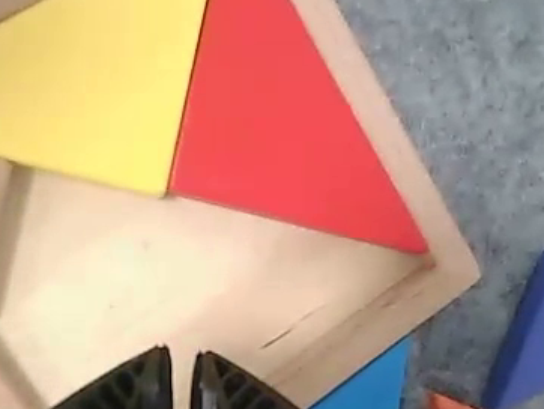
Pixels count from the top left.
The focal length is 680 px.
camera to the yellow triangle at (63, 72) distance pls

about 14.9 cm

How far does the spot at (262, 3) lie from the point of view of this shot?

about 16.5 cm

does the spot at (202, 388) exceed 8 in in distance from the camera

no

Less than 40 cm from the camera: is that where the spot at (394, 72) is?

yes

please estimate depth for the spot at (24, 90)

about 14.7 cm

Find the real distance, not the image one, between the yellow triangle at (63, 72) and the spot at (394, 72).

about 8.7 cm

